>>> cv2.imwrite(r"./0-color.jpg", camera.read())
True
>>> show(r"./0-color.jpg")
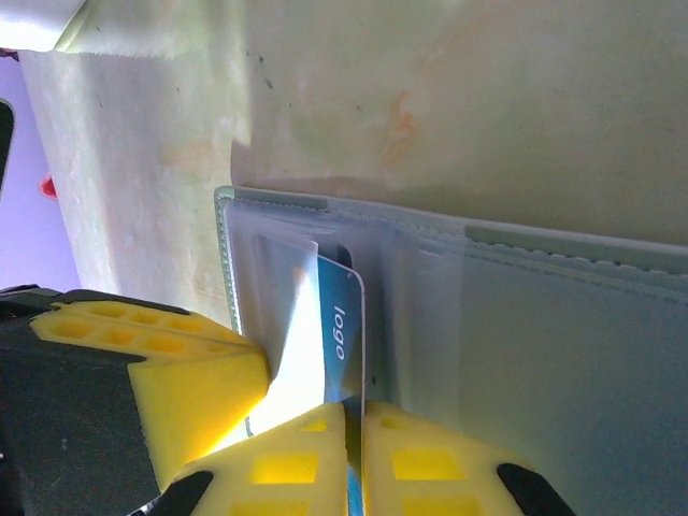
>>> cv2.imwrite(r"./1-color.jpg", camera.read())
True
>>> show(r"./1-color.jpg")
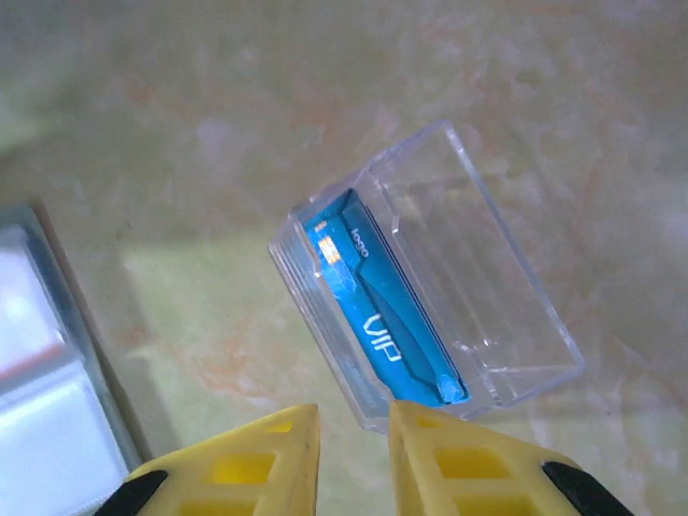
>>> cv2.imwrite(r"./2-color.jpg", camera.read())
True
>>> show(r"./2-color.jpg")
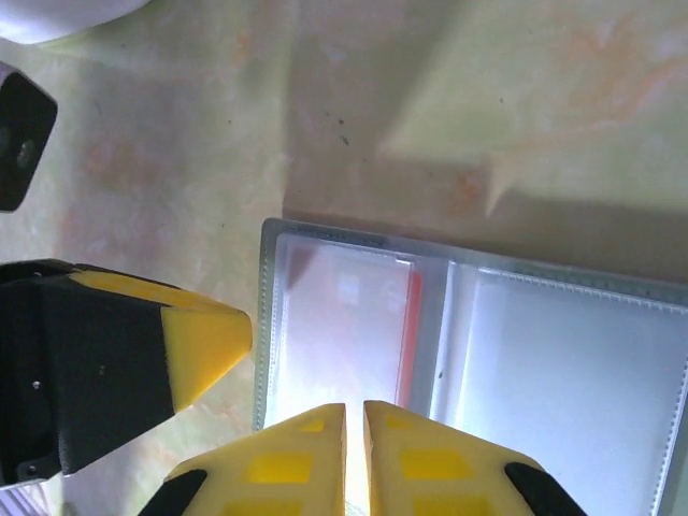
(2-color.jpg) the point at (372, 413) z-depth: 83 mm.
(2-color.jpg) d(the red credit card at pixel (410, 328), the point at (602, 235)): 62 mm.
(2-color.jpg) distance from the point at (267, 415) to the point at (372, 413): 127 mm.
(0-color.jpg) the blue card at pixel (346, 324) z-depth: 96 mm.
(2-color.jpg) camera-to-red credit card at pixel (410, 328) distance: 137 mm.
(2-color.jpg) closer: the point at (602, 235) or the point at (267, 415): The point at (602, 235).
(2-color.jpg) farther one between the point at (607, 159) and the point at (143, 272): The point at (143, 272).
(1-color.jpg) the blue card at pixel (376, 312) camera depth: 172 mm.
